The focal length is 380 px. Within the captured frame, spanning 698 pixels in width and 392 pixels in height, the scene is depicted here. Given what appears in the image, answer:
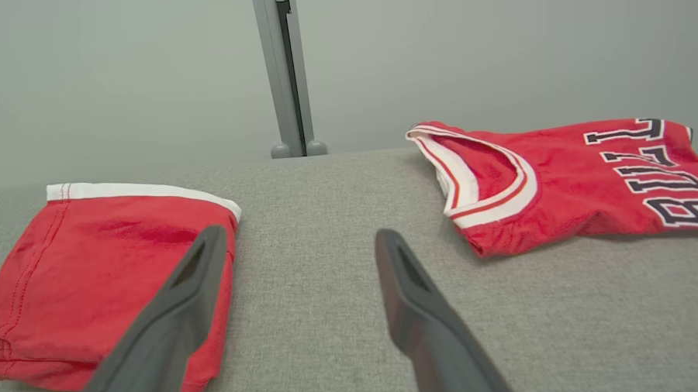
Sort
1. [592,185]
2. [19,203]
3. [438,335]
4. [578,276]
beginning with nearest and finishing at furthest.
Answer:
1. [438,335]
2. [578,276]
3. [592,185]
4. [19,203]

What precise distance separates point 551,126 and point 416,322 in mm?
726

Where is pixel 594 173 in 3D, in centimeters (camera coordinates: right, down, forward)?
(18.9, -1.7, 31.6)

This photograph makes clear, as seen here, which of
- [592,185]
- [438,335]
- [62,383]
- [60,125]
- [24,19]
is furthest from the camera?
[60,125]

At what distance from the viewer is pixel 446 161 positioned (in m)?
0.36

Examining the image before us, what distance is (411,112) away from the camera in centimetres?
69.9

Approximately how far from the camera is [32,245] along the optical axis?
23.9 cm

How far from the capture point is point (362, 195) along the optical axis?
0.35 meters

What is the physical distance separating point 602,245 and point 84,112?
0.83 meters

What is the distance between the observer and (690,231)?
0.29m

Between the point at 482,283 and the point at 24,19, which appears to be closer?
the point at 482,283

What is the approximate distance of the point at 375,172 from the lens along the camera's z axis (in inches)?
15.60

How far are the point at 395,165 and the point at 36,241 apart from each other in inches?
12.66

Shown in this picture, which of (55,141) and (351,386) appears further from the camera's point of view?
(55,141)

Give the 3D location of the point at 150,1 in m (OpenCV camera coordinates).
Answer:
(-0.320, -0.316, 0.591)

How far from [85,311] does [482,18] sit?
2.092 ft

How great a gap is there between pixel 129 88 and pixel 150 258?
553 millimetres

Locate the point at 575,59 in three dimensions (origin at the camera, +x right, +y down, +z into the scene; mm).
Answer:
(353, -214, 643)

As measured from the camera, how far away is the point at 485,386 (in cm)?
6.5

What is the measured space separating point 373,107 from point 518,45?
0.24m

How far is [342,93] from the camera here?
68.1 cm

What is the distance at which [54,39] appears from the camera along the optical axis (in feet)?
2.03

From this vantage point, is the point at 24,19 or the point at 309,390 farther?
the point at 24,19
